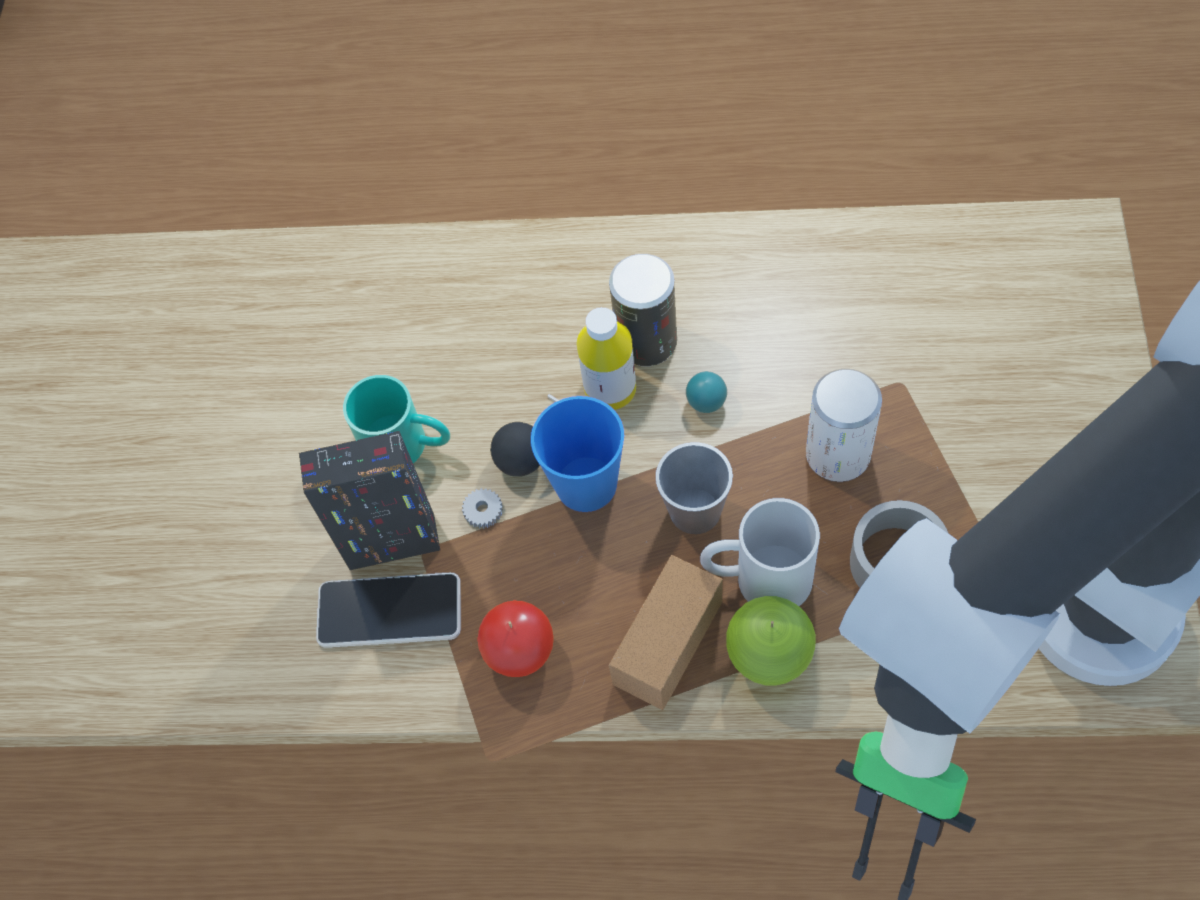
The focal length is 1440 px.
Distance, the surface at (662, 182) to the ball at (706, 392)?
~1.13 m

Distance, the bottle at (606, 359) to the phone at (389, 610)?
~0.33 m

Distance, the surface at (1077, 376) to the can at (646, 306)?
~0.46 m

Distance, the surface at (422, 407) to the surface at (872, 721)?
~0.57 m

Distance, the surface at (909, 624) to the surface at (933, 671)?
~0.04 m

